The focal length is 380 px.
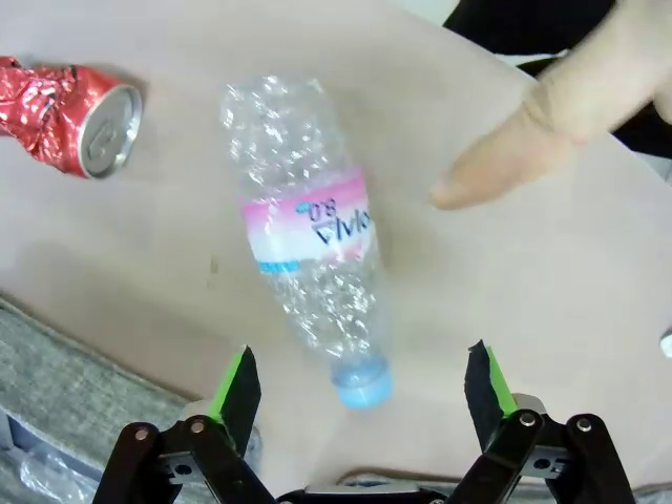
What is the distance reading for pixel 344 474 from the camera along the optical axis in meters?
0.259

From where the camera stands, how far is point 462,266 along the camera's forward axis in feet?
0.691

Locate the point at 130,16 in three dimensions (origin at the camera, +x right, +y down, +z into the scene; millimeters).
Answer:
(-120, -138, 163)

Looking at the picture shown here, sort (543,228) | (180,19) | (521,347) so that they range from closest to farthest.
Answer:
(180,19) < (543,228) < (521,347)

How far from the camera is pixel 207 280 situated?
0.212 m

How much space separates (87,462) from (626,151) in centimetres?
37.4

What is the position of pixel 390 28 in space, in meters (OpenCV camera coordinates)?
(0.026, -0.118, 0.171)

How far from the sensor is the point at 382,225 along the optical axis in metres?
0.203

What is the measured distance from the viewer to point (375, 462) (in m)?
0.255

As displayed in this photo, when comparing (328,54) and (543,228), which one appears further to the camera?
(543,228)

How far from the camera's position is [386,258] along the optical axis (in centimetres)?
20.9

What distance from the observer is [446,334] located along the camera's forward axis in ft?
0.733

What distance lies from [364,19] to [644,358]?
0.325 metres

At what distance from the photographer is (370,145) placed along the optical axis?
0.624 feet

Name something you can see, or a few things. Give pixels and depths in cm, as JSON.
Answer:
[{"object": "pink-labelled bottle", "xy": [310, 264], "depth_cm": 16.1}]

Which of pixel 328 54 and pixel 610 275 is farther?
pixel 610 275

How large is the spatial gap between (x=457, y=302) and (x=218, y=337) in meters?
0.146

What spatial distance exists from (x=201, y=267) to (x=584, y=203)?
0.766ft
